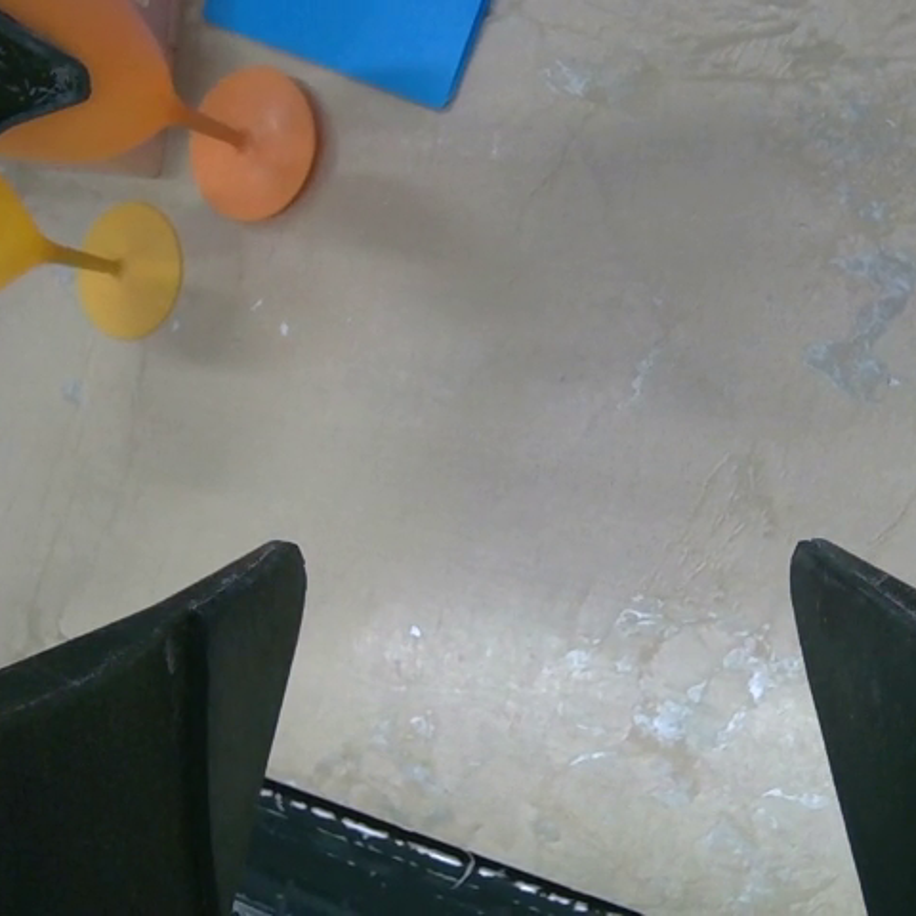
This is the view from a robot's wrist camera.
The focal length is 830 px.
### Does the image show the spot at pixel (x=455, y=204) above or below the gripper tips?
Above.

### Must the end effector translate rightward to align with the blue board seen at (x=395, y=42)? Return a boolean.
False

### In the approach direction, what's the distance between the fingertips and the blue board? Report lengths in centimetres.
31.8 centimetres.

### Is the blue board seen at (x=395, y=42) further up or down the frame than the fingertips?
Up.

